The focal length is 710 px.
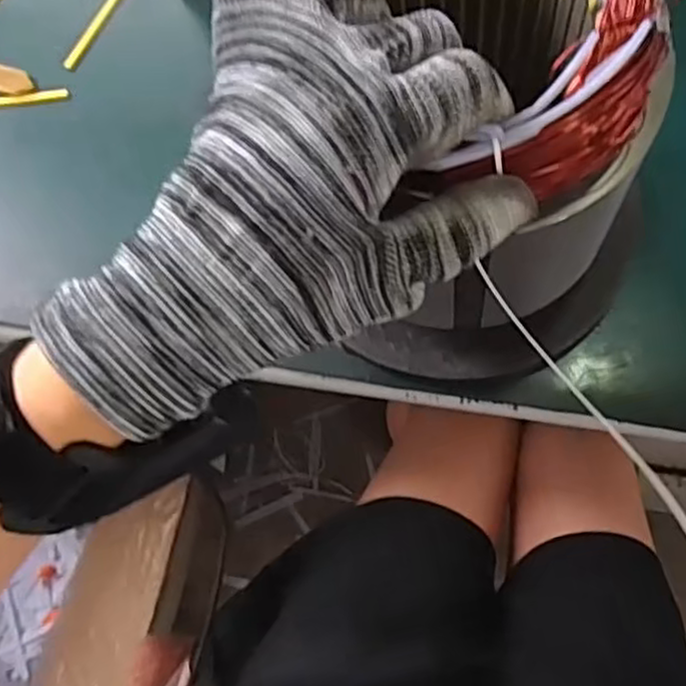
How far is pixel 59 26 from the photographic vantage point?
1.545 feet

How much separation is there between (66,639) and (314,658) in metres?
0.400

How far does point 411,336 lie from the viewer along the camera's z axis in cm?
37.0

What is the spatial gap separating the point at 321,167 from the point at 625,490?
1.487 feet

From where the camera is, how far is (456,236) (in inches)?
8.40

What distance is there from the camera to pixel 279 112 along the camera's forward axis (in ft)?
0.643

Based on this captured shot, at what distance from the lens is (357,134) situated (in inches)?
7.49

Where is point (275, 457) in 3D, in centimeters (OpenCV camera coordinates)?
(-9.1, 17.4, 110.8)

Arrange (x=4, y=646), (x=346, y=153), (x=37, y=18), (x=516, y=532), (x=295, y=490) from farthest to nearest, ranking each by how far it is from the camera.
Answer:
(x=295, y=490)
(x=4, y=646)
(x=516, y=532)
(x=37, y=18)
(x=346, y=153)

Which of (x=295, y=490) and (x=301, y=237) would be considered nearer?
(x=301, y=237)

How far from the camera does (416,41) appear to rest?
0.664 feet

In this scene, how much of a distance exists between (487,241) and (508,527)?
41.7 cm

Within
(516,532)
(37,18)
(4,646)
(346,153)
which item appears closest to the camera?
(346,153)

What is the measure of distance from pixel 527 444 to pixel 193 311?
0.435 meters

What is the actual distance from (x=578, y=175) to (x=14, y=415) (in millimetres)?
183

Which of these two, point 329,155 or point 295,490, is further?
point 295,490

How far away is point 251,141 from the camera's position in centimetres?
19.9

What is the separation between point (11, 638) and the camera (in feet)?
2.910

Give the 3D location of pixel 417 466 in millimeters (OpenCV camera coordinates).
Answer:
(65, 102, 584)

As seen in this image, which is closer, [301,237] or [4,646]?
[301,237]

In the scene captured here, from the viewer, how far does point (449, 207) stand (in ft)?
0.700

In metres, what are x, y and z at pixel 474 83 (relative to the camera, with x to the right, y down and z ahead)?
(0.038, -0.072, 0.197)

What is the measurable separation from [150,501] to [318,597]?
307 mm
